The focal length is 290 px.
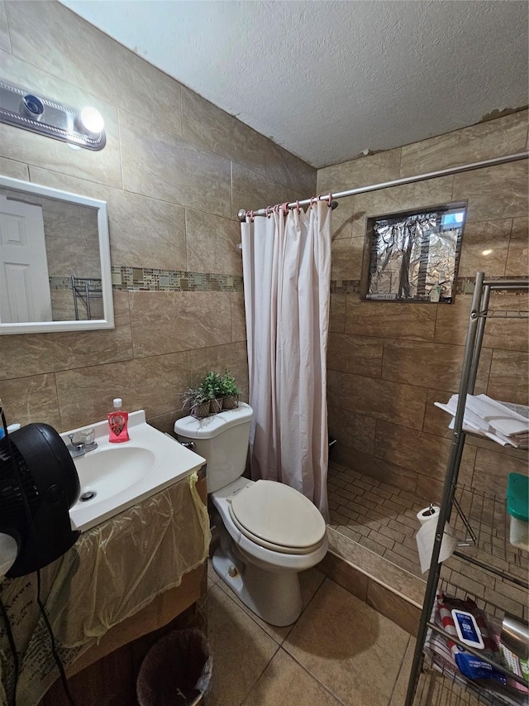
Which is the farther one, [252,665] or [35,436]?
[252,665]

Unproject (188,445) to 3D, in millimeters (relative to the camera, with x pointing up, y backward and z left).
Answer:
(-442, -1382, 361)

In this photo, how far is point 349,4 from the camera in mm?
985

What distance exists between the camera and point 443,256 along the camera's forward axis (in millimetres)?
1763

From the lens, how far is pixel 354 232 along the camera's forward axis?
2.07 meters

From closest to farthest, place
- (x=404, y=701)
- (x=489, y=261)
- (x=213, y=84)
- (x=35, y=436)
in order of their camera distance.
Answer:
1. (x=35, y=436)
2. (x=404, y=701)
3. (x=213, y=84)
4. (x=489, y=261)

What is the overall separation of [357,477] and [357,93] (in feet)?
7.67

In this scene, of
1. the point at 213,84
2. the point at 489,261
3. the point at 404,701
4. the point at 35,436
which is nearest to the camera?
the point at 35,436

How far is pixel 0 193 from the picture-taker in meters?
0.93

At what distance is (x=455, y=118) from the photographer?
154 cm

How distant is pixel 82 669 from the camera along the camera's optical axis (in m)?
0.84

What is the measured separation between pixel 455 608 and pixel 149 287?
5.59ft

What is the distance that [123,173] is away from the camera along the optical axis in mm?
1197

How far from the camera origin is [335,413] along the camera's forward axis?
233cm

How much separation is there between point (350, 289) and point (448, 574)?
173 centimetres

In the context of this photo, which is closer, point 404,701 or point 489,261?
point 404,701

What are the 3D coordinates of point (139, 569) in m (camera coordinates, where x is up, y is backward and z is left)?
(-0.65, -0.87, 0.38)

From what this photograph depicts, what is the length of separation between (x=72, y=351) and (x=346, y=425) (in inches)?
74.8

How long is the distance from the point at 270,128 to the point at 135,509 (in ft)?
6.51

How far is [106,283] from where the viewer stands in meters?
1.18

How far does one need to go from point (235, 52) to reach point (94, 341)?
131 cm

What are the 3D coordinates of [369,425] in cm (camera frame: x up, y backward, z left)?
(-54, -216, -79)
